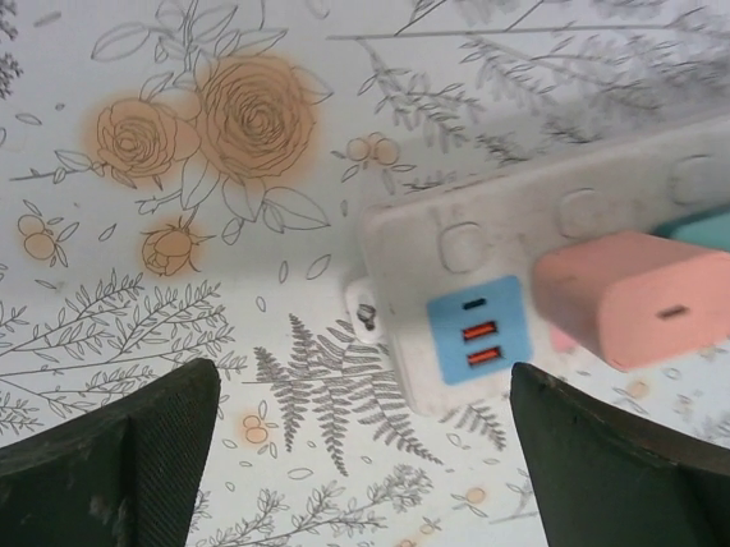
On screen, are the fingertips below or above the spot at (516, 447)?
In the camera image, the fingertips are above the spot at (516, 447).
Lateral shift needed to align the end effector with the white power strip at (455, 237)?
Something like 3.0 centimeters to the right.
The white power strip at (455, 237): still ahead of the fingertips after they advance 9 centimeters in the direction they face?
no
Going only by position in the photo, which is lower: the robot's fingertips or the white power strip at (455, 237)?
In the photo, the robot's fingertips appear lower than the white power strip at (455, 237).
